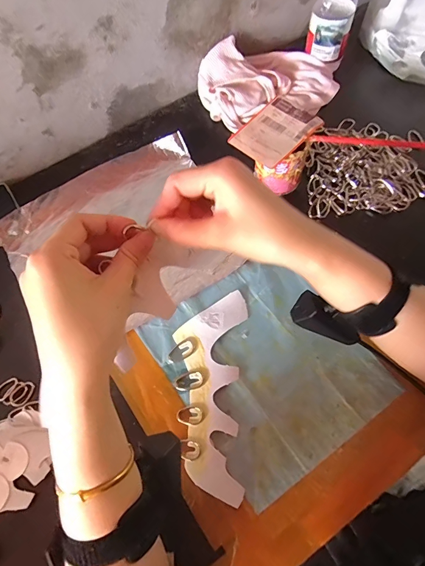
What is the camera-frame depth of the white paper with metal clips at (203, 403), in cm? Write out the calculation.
Opposite edges: (237, 289), (233, 507)
True span parallel to the image plane ≈ 24.2 cm
Span in the image = √((237 - 233)² + (507 - 289)²) = 218 px
Focal length ≈ 350 px
Depth = focal length · true span / span in the image = 350 · 24.2 / 218 = 38.9 cm
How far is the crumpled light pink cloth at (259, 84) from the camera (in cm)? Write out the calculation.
Opposite edges: (197, 84), (339, 84)
True span parallel to the image plane ≈ 22.7 cm
Span in the image = 339 - 197 = 142 px
Depth = focal length · true span / span in the image = 350 · 22.7 / 142 = 56.0 cm
